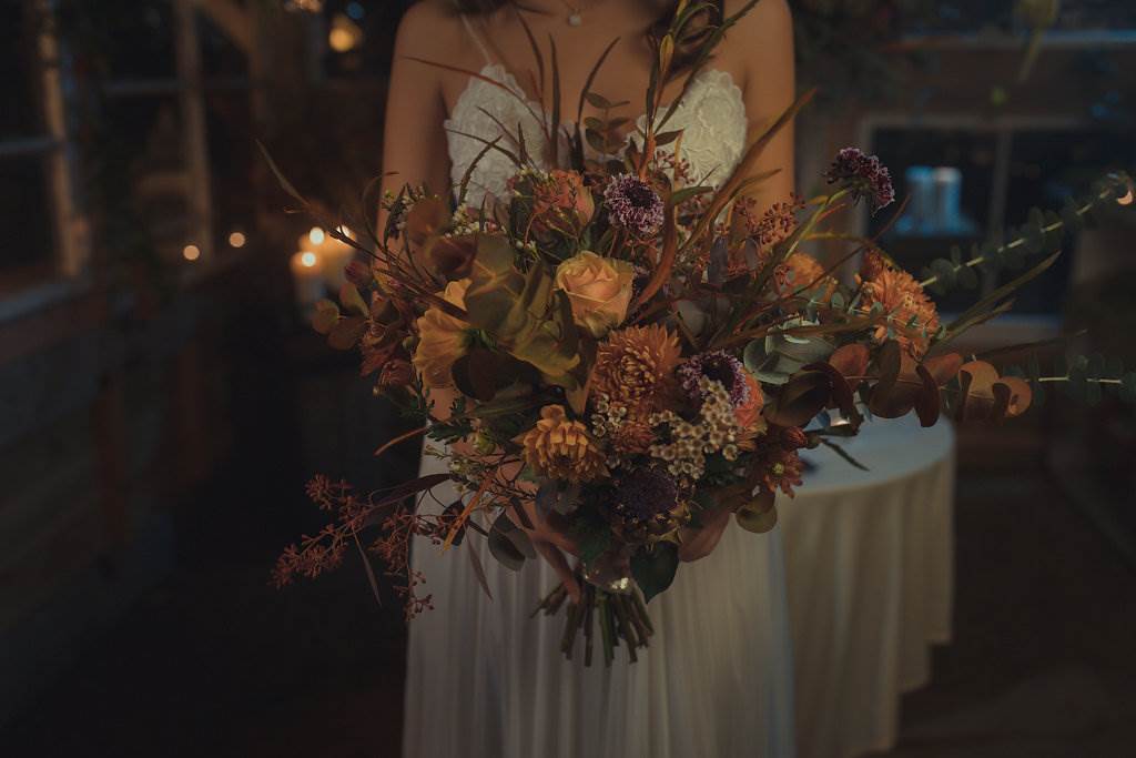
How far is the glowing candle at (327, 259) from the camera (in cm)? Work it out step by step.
Endpoints: (294, 256), (352, 255)
Actual size ≈ 20.8 cm
Apparent size = √((352 − 294)² + (256 − 255)²) = 58 px
Focal length ≈ 1120 px
Distance from the camera = focal length × actual size ÷ apparent size = 1120 × 20.8 ÷ 58 = 401.7 cm
